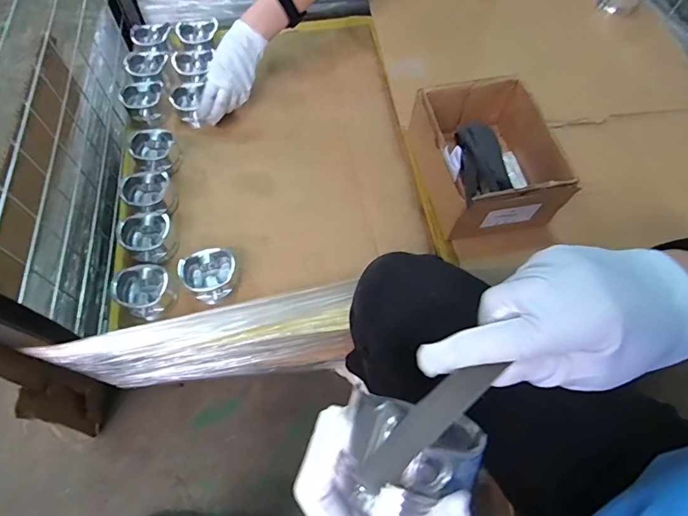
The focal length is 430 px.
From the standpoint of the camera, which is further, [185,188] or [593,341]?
[185,188]

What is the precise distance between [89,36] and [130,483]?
2.504 feet

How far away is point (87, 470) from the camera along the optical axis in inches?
29.23

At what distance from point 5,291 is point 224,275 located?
0.264 meters

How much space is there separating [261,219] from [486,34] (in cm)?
56.7

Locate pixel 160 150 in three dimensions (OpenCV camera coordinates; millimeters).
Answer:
(-308, -180, 697)

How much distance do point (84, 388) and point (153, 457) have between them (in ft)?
0.640

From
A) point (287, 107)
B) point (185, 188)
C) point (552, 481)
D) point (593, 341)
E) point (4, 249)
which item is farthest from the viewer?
point (287, 107)

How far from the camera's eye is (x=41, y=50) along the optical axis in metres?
0.511

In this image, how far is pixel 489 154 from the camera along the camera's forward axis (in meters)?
0.602

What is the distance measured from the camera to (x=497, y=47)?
2.774ft

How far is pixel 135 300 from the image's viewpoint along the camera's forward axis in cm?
57.6

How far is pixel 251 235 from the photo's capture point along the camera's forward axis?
2.167 ft

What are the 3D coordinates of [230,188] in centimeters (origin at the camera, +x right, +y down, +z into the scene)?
(-18.6, -11.3, 68.6)

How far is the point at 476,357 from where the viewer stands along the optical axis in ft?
0.820

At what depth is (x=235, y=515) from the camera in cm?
72.0

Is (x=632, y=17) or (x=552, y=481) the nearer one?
(x=552, y=481)

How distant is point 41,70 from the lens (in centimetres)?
50.4

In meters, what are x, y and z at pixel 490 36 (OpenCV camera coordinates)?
(0.273, -0.419, 0.846)

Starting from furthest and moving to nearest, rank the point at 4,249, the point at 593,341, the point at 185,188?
the point at 185,188
the point at 4,249
the point at 593,341

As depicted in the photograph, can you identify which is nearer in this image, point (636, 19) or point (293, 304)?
point (293, 304)

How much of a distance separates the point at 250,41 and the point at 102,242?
401 millimetres

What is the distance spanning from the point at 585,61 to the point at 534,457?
679 mm
